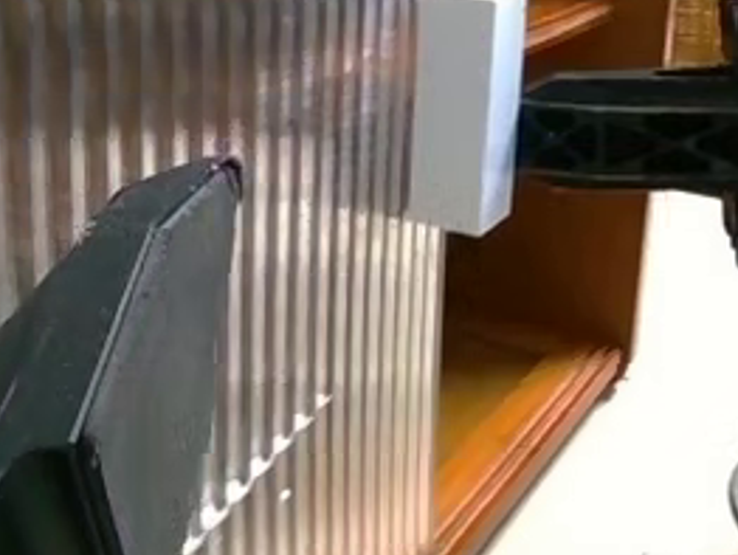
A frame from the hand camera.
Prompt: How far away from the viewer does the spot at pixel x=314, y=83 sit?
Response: 21.7 centimetres, roughly.

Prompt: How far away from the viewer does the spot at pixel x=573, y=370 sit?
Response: 46.3 centimetres, roughly.

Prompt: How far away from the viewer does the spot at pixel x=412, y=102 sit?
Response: 24.1 centimetres, roughly.

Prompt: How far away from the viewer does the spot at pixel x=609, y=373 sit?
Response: 46.9 centimetres, roughly.

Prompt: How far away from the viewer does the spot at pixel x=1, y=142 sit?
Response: 15.6 centimetres, roughly.

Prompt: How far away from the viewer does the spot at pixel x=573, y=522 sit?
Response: 39.0 centimetres, roughly.

